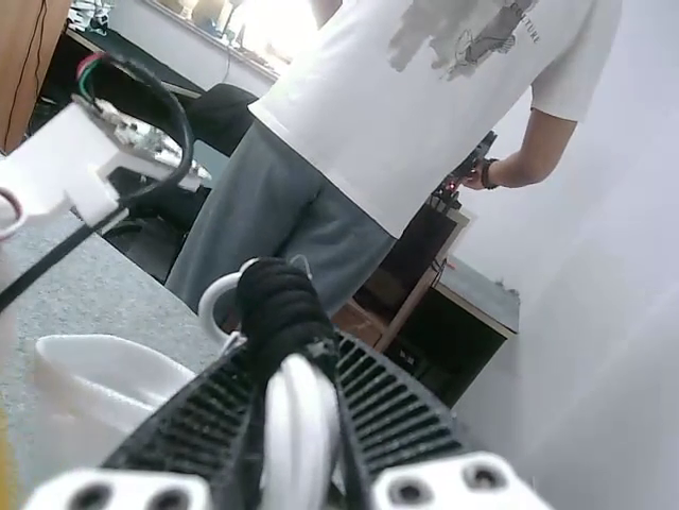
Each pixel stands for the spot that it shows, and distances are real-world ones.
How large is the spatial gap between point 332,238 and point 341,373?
0.70m

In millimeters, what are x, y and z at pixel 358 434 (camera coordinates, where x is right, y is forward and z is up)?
(5, 91, -35)

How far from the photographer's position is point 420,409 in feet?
0.31

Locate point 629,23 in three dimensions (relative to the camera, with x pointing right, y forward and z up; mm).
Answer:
(1013, 1641, 773)

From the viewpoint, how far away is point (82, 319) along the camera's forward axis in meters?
0.49

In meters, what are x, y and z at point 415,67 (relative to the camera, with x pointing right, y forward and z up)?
(0.121, 0.708, 0.268)

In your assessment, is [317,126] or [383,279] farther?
[383,279]

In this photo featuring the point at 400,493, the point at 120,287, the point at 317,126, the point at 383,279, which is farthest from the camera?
the point at 383,279

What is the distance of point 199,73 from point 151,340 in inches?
71.88

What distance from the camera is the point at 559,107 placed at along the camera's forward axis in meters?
0.80

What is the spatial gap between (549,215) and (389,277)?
80.5 cm

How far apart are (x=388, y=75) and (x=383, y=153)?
11.3 cm

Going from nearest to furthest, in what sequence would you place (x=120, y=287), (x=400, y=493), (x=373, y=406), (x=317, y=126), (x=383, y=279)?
(x=400, y=493) < (x=373, y=406) < (x=120, y=287) < (x=317, y=126) < (x=383, y=279)

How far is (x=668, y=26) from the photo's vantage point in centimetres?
161.9

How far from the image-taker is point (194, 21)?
81.00 inches

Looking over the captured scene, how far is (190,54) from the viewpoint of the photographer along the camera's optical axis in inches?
81.65

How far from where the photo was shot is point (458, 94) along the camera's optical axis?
72.7cm

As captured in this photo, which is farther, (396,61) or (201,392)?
(396,61)

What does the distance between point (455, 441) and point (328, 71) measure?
0.70 meters

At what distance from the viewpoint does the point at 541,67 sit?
75.0 cm

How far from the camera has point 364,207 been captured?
2.531ft
